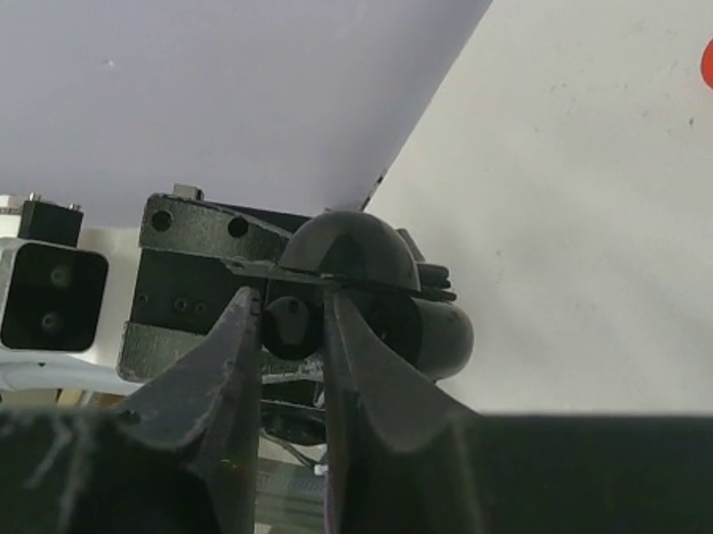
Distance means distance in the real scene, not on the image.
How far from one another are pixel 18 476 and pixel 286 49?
26.94 inches

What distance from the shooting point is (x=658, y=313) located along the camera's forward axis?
37.7 centimetres

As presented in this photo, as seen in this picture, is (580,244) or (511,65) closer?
(580,244)

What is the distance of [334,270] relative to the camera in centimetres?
14.6

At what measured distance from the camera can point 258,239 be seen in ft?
0.686

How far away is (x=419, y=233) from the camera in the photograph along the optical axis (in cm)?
60.3

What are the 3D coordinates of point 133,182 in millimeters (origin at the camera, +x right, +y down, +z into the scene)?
(-259, -98, 691)

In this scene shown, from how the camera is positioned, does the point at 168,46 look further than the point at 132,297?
Yes

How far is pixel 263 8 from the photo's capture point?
631 mm

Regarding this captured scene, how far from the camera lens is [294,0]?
2.093 ft

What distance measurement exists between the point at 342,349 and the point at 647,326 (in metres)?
0.327

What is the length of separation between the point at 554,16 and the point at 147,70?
40.3 cm

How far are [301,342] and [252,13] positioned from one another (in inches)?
22.81

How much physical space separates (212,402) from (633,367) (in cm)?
35.2

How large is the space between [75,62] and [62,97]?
40mm

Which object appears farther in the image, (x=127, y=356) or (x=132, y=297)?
(x=132, y=297)

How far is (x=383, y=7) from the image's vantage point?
0.673 m

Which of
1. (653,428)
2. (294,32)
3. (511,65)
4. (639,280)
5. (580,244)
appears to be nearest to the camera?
(653,428)

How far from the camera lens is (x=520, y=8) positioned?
57.4 centimetres

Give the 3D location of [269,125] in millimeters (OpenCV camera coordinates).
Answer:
(-102, -166, 707)

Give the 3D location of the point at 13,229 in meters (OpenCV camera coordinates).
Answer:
(-0.137, -0.015, 0.233)

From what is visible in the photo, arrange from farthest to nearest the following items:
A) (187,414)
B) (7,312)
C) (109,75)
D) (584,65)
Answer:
(109,75) → (584,65) → (7,312) → (187,414)

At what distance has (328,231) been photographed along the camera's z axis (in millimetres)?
148
